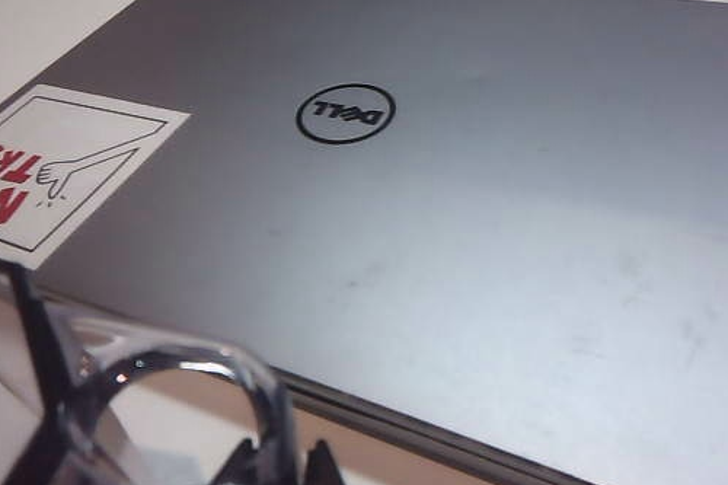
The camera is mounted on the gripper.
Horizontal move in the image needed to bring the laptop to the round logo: left.
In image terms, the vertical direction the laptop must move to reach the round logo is up.
